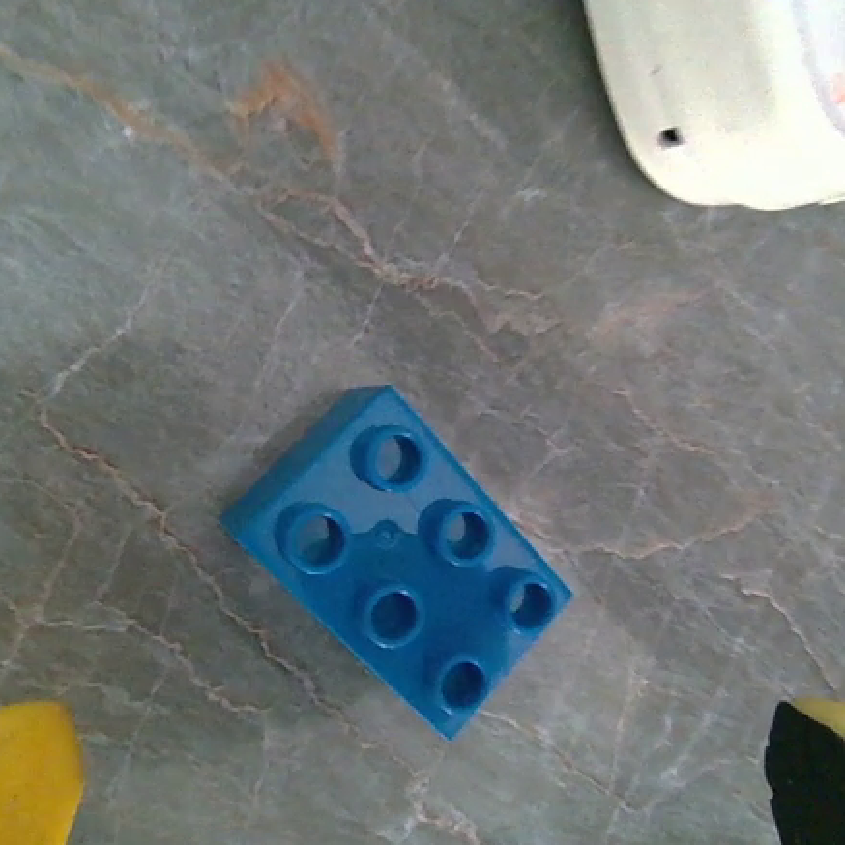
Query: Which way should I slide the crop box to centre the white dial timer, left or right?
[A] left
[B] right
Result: B
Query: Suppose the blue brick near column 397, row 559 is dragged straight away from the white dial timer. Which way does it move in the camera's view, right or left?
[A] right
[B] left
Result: B
